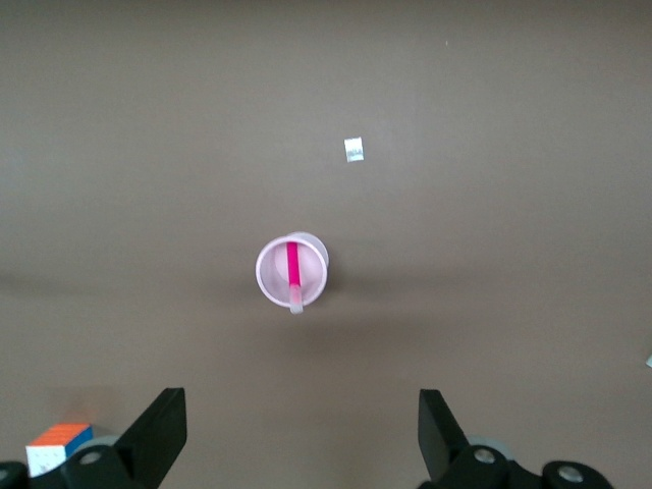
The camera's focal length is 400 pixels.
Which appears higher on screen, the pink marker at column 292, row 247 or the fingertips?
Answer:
The pink marker at column 292, row 247
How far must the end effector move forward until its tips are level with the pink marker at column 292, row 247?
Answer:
389 millimetres
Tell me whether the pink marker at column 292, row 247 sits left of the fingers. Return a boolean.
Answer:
True
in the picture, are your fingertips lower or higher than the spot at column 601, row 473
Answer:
Higher
